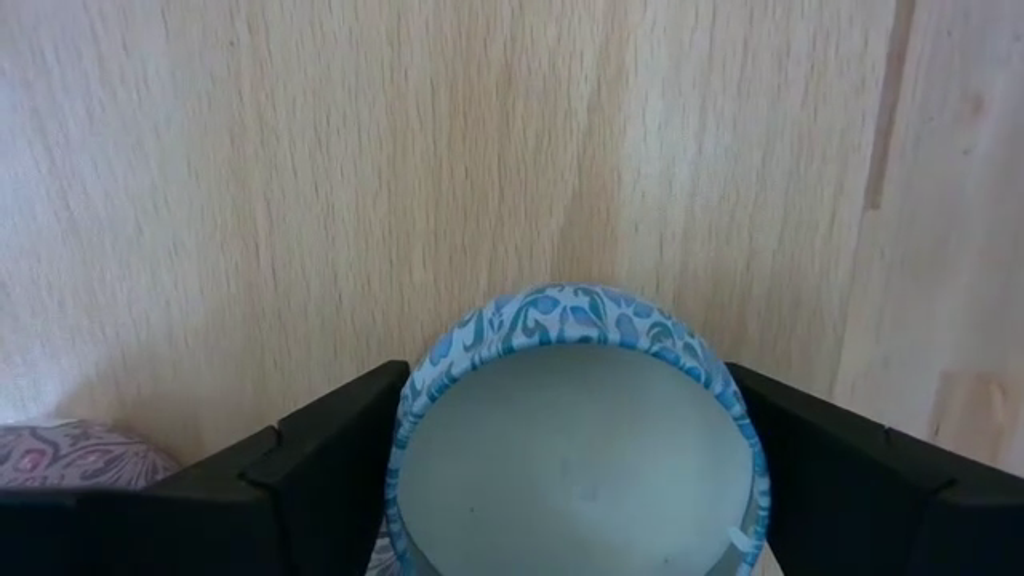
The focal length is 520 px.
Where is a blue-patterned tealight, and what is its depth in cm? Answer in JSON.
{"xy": [578, 466], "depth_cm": 9.7}
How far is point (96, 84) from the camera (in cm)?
24.7
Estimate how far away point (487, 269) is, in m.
0.258
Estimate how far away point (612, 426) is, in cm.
9.6
